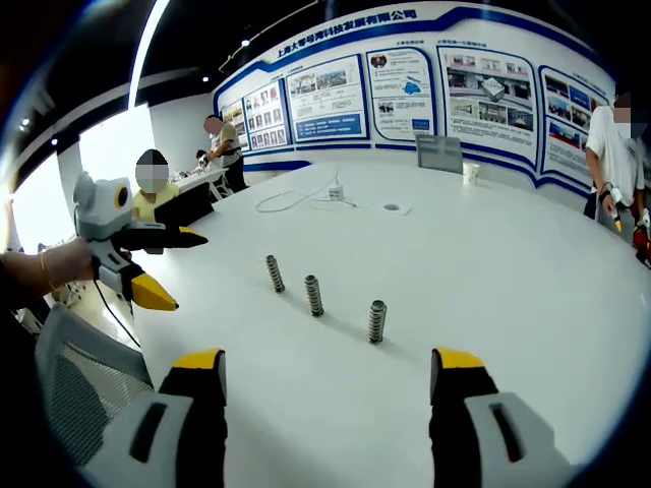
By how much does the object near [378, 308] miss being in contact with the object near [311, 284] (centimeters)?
~6.7 centimetres
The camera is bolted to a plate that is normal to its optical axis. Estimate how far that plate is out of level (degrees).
~60 deg
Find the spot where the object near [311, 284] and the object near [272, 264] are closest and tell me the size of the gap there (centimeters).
~6.6 centimetres
